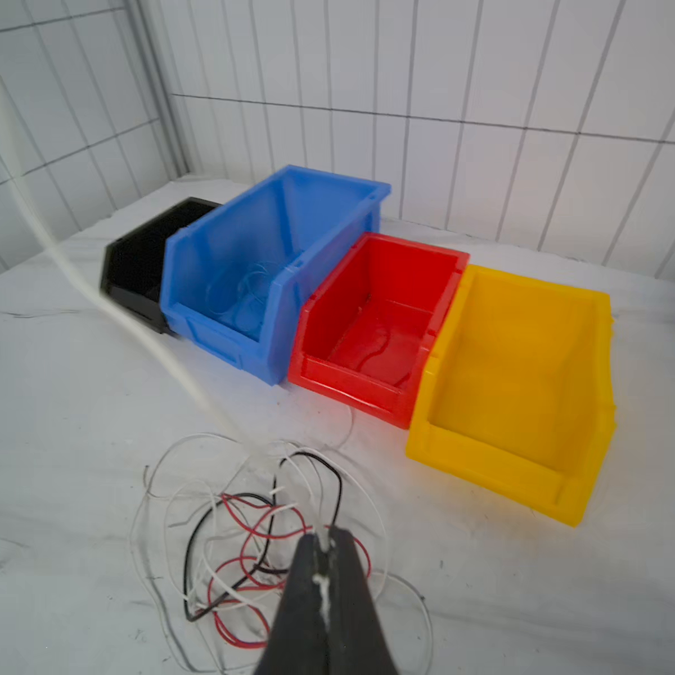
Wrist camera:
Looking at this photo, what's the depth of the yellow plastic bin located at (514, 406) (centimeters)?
Around 34.3 cm
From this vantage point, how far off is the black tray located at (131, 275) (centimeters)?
Around 49.1 cm
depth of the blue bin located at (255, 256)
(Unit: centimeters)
Around 48.6 cm
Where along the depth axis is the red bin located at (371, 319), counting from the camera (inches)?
Around 17.3 in
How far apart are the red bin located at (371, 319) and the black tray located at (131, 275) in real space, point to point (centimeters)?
Around 31.4 cm
